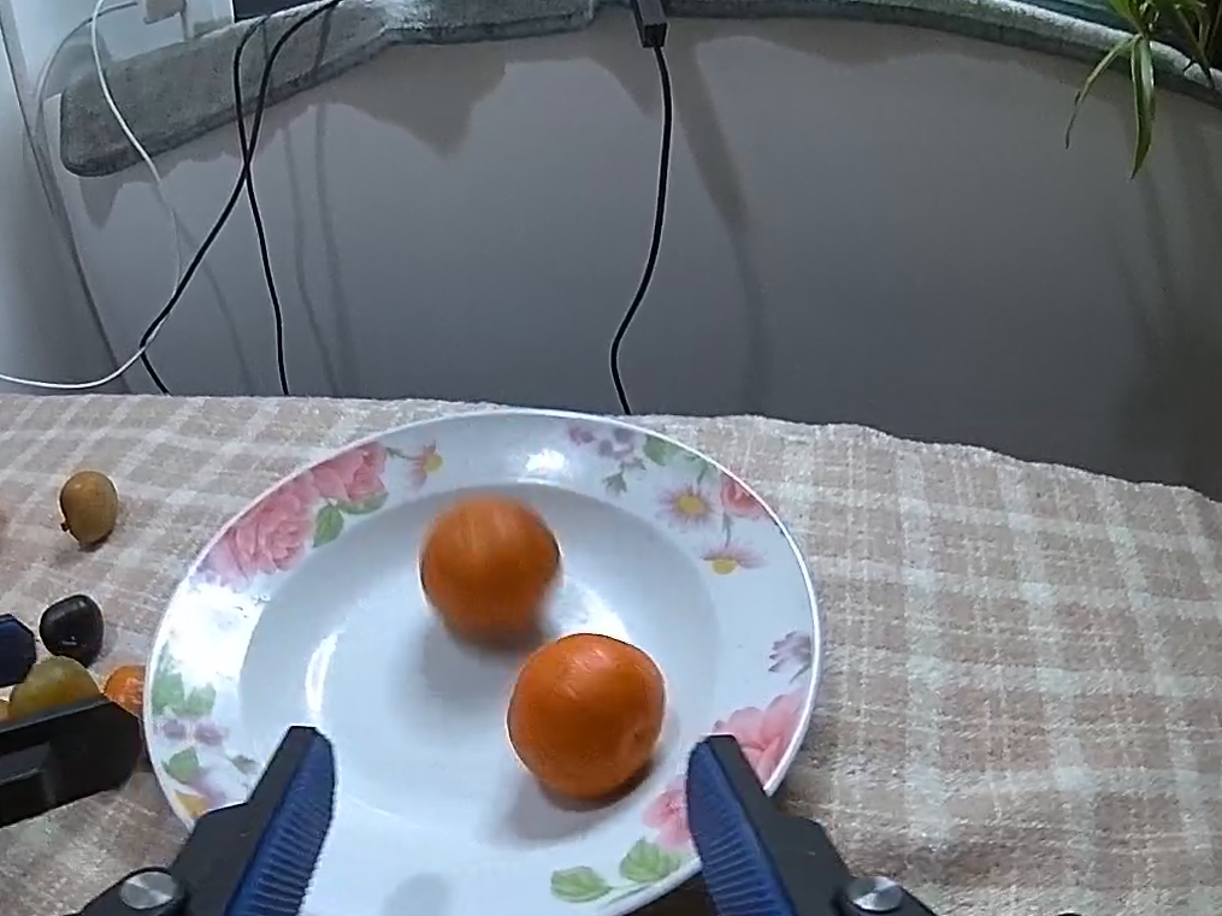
The physical width of the orange fruit at pixel x=589, y=697 comes out to 35 millimetres.
From the camera's viewpoint, the farther of the white floral plate and the orange fruit at pixel x=589, y=697 is the white floral plate.
Measured in 3D, the distance from the white floral plate at pixel x=301, y=615 to the orange fruit at pixel x=589, y=697 is 102 millimetres.
